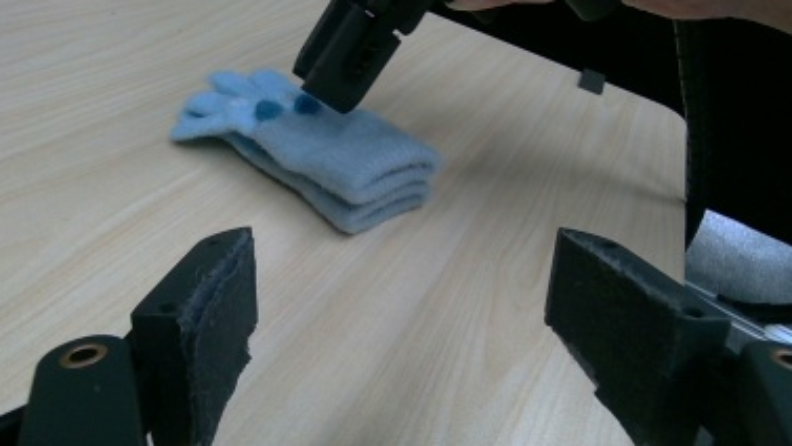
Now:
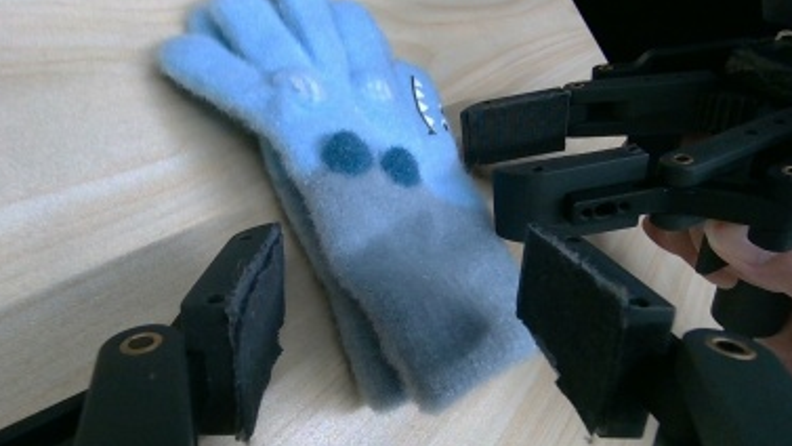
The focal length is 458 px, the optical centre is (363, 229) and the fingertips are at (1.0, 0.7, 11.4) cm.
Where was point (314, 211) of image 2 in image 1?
[264, 145]
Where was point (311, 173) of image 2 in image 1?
[253, 127]
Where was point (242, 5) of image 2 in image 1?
[200, 96]
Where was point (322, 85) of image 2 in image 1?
[247, 99]
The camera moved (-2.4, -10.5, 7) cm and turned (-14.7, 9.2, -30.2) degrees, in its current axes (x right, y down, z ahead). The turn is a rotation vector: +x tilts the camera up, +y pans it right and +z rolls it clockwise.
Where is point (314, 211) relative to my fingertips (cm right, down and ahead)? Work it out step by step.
Same point in image 1: (264, 145)
Lens distortion: small
Corrected for the turn = (264, 145) rotated by (14.7, -9.2, 30.2) degrees = (271, -53)
Parallax in y = -53 − 211 = -264 px
Pixels from centre = -53 − 229 = -282 px
Depth = (focal length × move down − pixels from centre × move ahead) ÷ parallax = (458 × (-10.5) − (-282) × 7) ÷ (-264) = (-4809 − (-1974)) ÷ (-264) = -2835 ÷ (-264) = 10.7 cm
Right of the camera = (x − centre x) × depth ÷ focal length = (314 − 363) × 10.7 ÷ 458 = -1.1 cm
Down from the camera = (y − centre y) × depth ÷ focal length = (211 − 229) × 10.7 ÷ 458 = -0.4 cm
From the fingertips = (right, down, depth) − fingertips = (-1.1, -0.4, 10.7) − (1.0, 0.7, 11.4) = (-2.1, -1.1, -0.7) cm
Between the fingers? maybe
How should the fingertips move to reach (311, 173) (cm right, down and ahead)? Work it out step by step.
Same point in image 1: (253, 127)
Lens distortion: small
Corrected for the turn = (253, 127) rotated by (14.7, -9.2, 30.2) degrees = (269, -81)
Parallax in y = -81 − 173 = -254 px
Pixels from centre = -81 − 229 = -310 px
Depth = (focal length × move down − pixels from centre × move ahead) ÷ parallax = (458 × (-10.5) − (-310) × 7) ÷ (-254) = (-4809 − (-2170)) ÷ (-254) = -2639 ÷ (-254) = 10.4 cm
Right of the camera = (x − centre x) × depth ÷ focal length = (311 − 363) × 10.4 ÷ 458 = -1.2 cm
Down from the camera = (y − centre y) × depth ÷ focal length = (173 − 229) × 10.4 ÷ 458 = -1.3 cm
From the fingertips = (right, down, depth) − fingertips = (-1.2, -1.3, 10.4) − (1.0, 0.7, 11.4) = (-2.2, -2.0, -1.0) cm
Between the fingers? no
